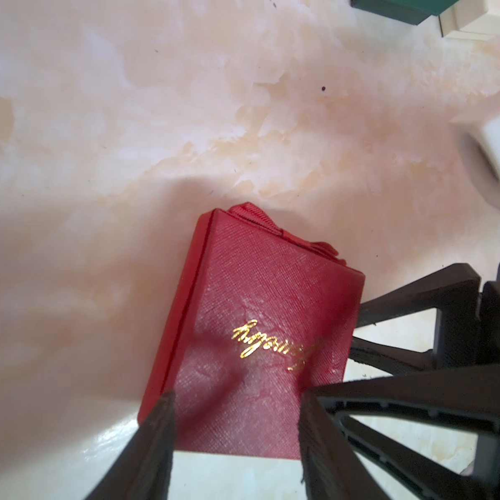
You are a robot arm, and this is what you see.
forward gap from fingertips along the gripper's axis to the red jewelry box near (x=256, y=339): 0.7in
